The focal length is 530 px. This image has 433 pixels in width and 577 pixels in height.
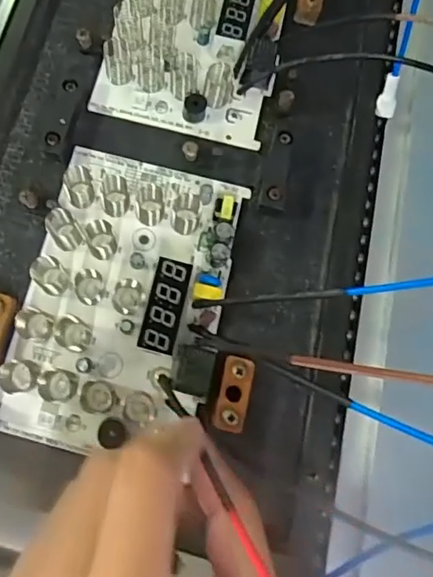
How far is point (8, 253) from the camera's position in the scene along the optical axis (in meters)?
0.242

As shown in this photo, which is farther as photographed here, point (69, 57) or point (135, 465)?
point (69, 57)

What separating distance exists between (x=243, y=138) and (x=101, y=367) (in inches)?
5.21

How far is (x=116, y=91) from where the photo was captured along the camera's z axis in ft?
0.856

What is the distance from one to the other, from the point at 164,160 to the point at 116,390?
0.368ft

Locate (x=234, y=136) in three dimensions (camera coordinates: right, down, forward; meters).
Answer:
(0.009, -0.079, 0.266)

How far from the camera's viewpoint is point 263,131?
270 millimetres

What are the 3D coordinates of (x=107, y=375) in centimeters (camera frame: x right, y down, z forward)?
(-4.9, 3.8, 24.1)

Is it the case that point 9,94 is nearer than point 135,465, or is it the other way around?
point 135,465

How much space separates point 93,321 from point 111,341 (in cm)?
1.2

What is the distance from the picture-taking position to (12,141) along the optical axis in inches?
9.85

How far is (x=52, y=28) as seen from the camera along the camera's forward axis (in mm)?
263

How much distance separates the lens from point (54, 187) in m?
0.250

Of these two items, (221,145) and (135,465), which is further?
(221,145)

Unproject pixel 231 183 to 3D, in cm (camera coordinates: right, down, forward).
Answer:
(0.7, -5.3, 26.2)

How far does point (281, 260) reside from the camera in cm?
25.8

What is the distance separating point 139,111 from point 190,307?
0.339ft

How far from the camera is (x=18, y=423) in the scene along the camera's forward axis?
0.234 meters

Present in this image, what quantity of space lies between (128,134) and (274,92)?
0.081 meters

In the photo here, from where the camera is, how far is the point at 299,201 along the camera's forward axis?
0.869ft

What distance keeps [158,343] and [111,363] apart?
0.029m
